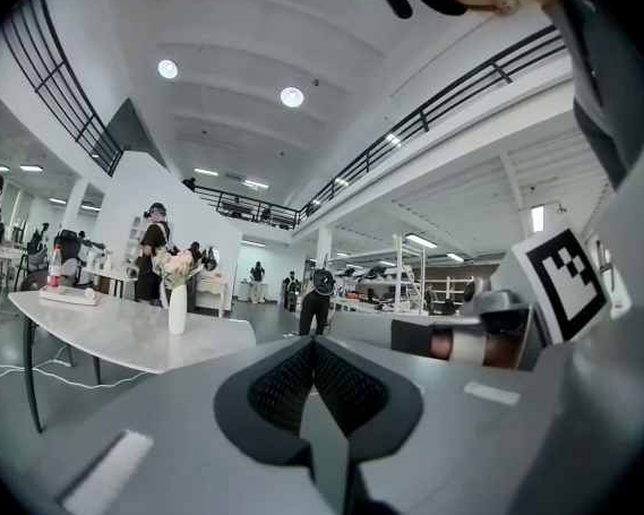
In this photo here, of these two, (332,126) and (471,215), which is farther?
(332,126)

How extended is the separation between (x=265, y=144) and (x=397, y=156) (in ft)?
18.976

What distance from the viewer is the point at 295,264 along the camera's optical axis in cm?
669.9

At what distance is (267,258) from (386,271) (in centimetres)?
497.3

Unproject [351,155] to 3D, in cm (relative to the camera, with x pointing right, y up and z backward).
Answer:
(101.7, 345.3, -523.0)

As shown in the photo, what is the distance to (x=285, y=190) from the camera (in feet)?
28.137

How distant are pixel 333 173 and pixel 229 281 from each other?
5.268 m

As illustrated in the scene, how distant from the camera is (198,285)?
3122 mm

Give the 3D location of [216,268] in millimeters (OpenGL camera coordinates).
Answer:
(-2425, -270, -3546)

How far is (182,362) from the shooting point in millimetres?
363

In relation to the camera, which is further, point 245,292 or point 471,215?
point 245,292

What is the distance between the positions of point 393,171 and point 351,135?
3.284 meters

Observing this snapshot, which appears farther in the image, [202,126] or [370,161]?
[202,126]

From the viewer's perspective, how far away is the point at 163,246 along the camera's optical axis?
1420mm

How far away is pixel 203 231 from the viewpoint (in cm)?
339.3

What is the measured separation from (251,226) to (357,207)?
12.744 feet

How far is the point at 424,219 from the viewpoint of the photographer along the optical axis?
331.7 cm

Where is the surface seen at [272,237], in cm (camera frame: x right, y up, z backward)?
(-171.4, 70.4, -569.5)

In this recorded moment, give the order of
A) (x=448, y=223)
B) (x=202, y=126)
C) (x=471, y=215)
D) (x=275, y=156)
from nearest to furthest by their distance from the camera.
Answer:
(x=471, y=215) → (x=448, y=223) → (x=202, y=126) → (x=275, y=156)

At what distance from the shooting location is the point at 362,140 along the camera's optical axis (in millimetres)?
4600

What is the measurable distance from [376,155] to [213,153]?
271.12 inches

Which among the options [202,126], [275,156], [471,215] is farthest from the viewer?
[275,156]

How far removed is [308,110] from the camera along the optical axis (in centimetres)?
430.8
